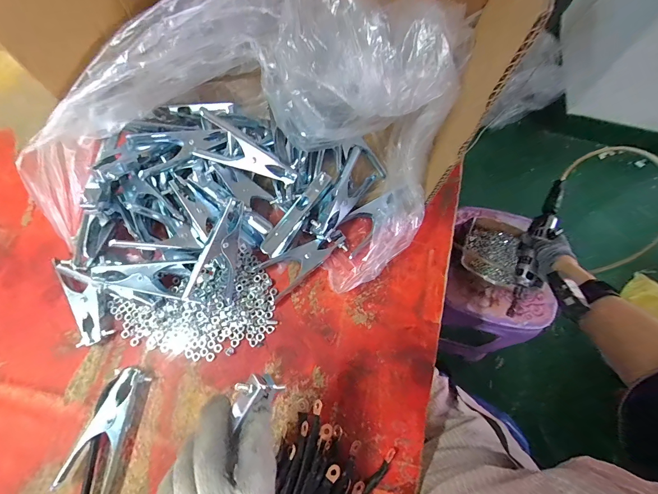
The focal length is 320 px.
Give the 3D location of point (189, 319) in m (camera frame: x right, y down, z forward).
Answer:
(-0.184, 0.096, 0.418)

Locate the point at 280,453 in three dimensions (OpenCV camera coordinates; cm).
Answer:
(-5.7, 24.3, 37.1)

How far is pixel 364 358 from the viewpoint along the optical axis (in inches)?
16.34

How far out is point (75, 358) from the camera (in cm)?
41.5

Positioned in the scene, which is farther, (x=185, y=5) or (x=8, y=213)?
(x=8, y=213)

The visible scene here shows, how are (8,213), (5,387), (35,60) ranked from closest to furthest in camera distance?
(35,60) → (5,387) → (8,213)

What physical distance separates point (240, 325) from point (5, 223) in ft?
1.30

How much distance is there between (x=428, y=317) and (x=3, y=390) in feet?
1.83

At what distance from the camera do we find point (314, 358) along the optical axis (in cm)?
41.2

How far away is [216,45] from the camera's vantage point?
425 mm

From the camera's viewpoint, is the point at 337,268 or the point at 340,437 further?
the point at 337,268

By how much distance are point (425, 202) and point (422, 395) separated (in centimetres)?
24.9

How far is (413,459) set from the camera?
0.38m

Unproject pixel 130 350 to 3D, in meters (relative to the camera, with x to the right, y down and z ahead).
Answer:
(-0.260, 0.136, 0.412)

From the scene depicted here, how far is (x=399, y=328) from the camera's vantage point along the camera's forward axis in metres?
0.43

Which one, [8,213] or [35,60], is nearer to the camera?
[35,60]

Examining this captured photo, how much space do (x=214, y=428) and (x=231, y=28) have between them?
46.5 centimetres

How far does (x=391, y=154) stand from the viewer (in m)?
0.46

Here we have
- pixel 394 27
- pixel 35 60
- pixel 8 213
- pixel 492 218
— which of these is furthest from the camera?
pixel 492 218

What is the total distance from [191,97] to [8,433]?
520mm

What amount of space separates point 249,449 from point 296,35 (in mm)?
414

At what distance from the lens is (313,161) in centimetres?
47.1

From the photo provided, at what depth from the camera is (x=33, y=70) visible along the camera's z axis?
363mm
